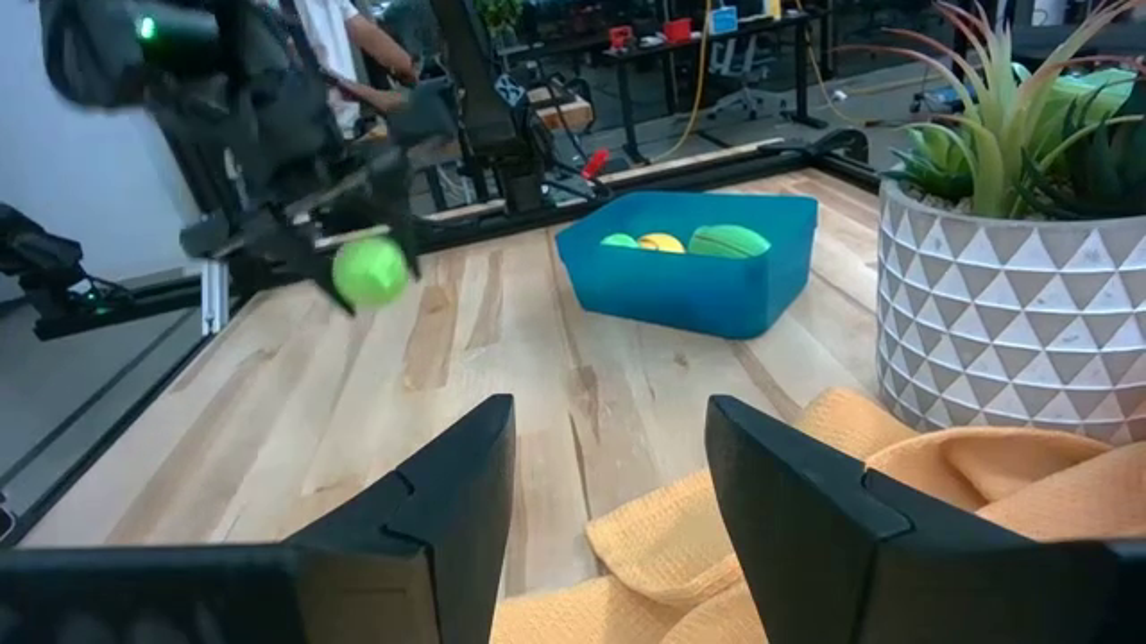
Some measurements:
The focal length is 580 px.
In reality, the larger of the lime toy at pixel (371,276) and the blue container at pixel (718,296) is the blue container.
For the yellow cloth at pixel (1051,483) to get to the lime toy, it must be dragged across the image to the left.
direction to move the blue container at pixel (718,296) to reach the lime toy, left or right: left
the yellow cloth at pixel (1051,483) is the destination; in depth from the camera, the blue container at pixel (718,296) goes closer
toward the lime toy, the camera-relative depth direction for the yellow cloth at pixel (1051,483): farther
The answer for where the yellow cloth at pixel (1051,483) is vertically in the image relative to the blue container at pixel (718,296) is down.
